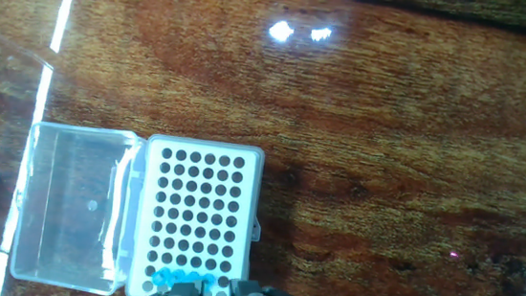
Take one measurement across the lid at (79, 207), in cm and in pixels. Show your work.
Real span: about 13.2 cm
Edges: (68, 287), (90, 128)
Span in pixels = sqrt((90 - 68)^2 + (287 - 128)^2) = 161 px
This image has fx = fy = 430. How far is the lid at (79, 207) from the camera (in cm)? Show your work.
Distance = focal length * real span / span in pixels = 430 * 13.2 / 161 = 35.3 cm
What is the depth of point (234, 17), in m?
0.370
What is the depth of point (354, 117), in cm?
36.1
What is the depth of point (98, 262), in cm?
36.0
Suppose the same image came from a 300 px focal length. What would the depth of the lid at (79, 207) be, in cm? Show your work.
Distance = focal length * real span / span in pixels = 300 * 13.2 / 161 = 24.6 cm
